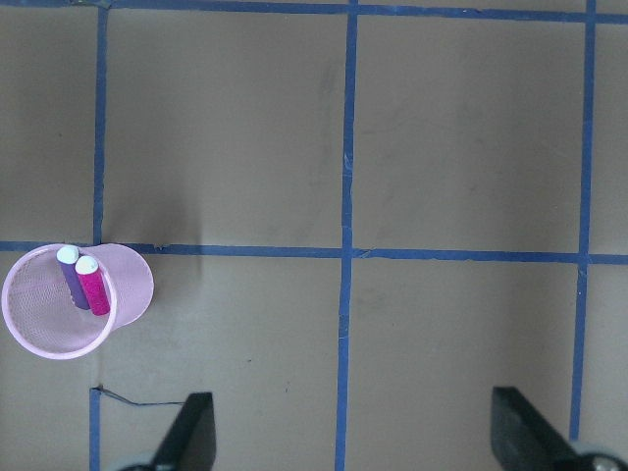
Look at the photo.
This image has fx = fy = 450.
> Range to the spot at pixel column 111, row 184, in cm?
About 44.6cm.
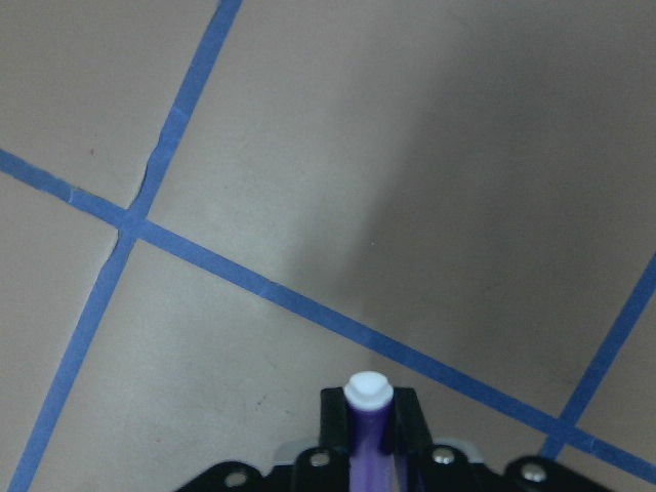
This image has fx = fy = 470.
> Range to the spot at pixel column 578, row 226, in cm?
About 23.2cm.
